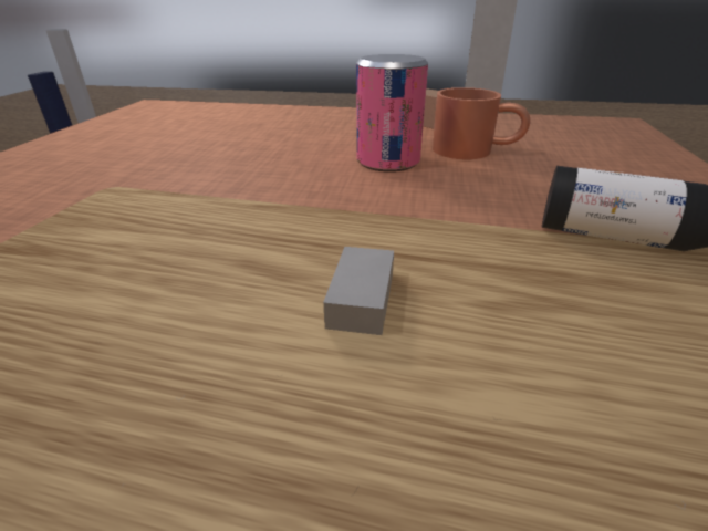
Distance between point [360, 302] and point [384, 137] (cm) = 25.9
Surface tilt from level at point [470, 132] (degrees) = 89
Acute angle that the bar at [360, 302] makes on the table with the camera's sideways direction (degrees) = 80
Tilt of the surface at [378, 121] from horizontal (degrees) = 90
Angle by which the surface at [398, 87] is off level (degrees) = 90
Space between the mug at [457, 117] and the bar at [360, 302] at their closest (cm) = 26.2
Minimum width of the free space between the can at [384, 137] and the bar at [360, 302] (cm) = 19.8
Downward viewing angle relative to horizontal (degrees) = 33
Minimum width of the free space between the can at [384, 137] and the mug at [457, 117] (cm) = 3.0
